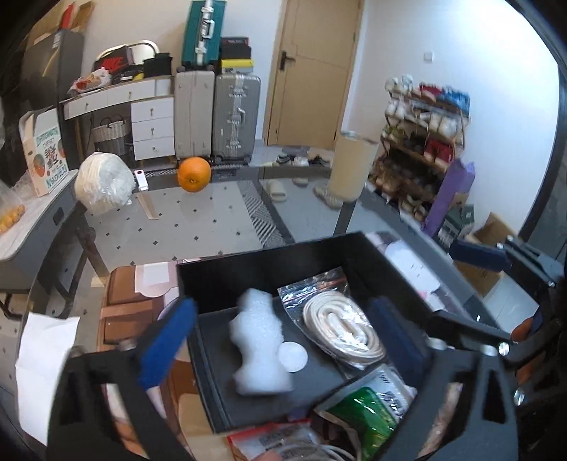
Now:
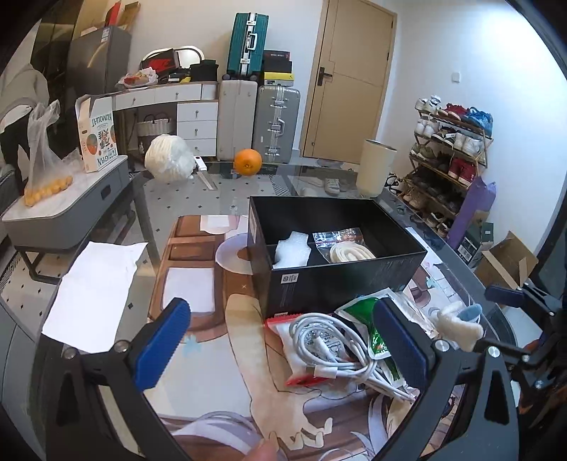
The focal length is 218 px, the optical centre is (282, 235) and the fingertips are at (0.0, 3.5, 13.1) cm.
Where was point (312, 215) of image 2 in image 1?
[278, 267]
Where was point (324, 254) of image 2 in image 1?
[296, 319]
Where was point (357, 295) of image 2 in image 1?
[343, 381]
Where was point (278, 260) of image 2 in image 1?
[239, 341]
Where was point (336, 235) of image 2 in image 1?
[310, 285]
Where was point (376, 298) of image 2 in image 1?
[370, 388]
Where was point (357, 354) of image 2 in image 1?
out of view
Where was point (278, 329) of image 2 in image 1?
[244, 452]
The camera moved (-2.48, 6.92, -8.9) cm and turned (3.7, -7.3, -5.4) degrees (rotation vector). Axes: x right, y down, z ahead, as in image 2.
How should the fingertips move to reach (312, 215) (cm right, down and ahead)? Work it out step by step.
Same point in image 1: (278, 267)
Lens distortion: small
With the camera's turn undone = (278, 267) rotated by (-3.7, 7.3, 5.4) degrees = (302, 283)
Disparity in y = 283 − 215 = 68 px
Pixels from centre = 283 − 235 = 48 px
Depth = (focal length × move down − pixels from centre × move ahead) / disparity = (218 × 6.92 − 48 × (-8.9)) / 68 = (1508.56 − (-427.2)) / 68 = 1935.76 / 68 = 28.5 cm
Right of the camera = (x − centre x) × depth / focal length = (312 − 282) × 28.5 / 218 = 3.9 cm
Down from the camera = (y − centre y) × depth / focal length = (215 − 235) × 28.5 / 218 = -2.6 cm
Offset = (right, down, depth) − fingertips = (3.9, -2.6, 28.5) − (0.0, 3.5, 13.1) = (3.9, -6.1, 15.4) cm
If I closed now, would that point be between the fingertips? no
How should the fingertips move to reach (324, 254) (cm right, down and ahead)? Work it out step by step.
Same point in image 1: (296, 319)
Lens distortion: small
With the camera's turn undone = (296, 319) rotated by (-3.7, 7.3, 5.4) degrees = (316, 339)
Disparity in y = 339 − 254 = 85 px
Pixels from centre = 339 − 235 = 104 px
Depth = (focal length × move down − pixels from centre × move ahead) / disparity = (218 × 6.92 − 104 × (-8.9)) / 85 = (1508.56 − (-925.6)) / 85 = 2434.16 / 85 = 28.6 cm
Right of the camera = (x − centre x) × depth / focal length = (324 − 282) × 28.6 / 218 = 5.5 cm
Down from the camera = (y − centre y) × depth / focal length = (254 − 235) × 28.6 / 218 = 2.5 cm
Offset = (right, down, depth) − fingertips = (5.5, 2.5, 28.6) − (0.0, 3.5, 13.1) = (5.5, -1.0, 15.5) cm
If I closed now, would that point be between the fingertips? no
